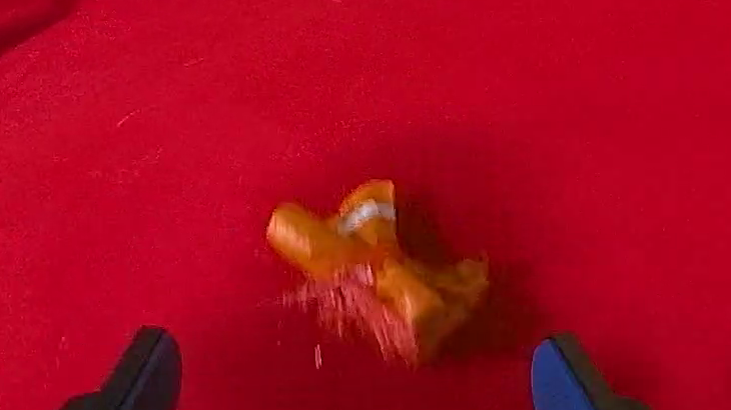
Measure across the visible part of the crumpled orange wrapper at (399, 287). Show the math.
Real size ≈ 6.1 cm
Opposite edges: (310, 211), (453, 333)
Apparent size = √((453 - 310)² + (333 - 211)²) = 188 px
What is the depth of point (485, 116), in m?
0.244
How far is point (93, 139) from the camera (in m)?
0.298
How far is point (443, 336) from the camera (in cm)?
18.1
